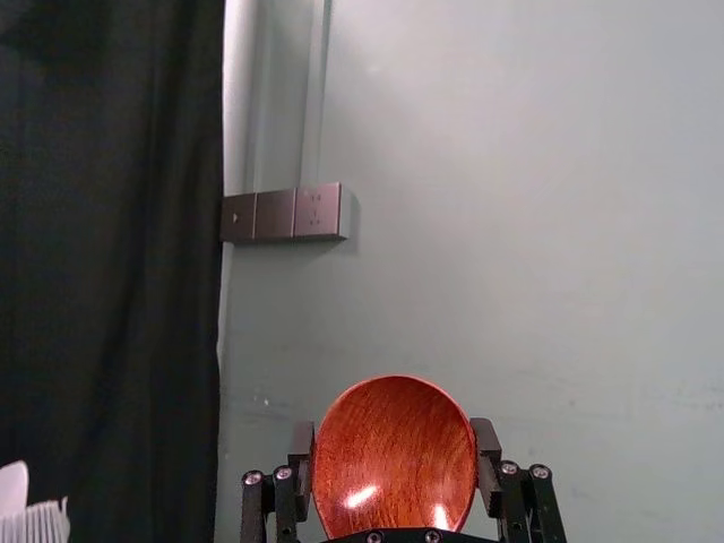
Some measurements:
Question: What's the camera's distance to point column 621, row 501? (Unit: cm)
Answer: About 53.3cm

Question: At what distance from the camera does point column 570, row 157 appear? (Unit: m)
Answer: About 0.603m

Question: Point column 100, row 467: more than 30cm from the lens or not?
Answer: Yes

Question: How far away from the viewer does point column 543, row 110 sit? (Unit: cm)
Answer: About 62.7cm

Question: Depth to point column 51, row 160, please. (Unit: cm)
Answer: About 68.5cm

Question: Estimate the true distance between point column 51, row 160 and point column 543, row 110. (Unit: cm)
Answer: About 74.3cm

